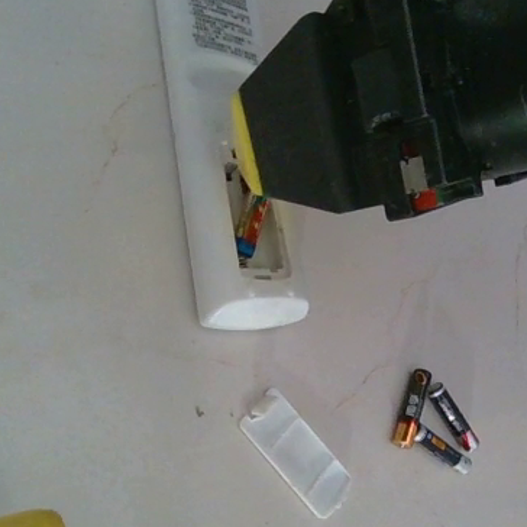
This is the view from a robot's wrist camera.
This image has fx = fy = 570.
**Question:** Jaw opening for the white bay cover in centimetres? Leave out the unit.
**Answer:** 2.4

**Question:** What depth does the camera see the white bay cover at in centimetres? Leave out the unit.
**Answer:** 25.3

**Question:** I'd like the distance from the camera to the white remote control. (Unit: centimetres) Leave out the unit.
**Answer:** 23.8

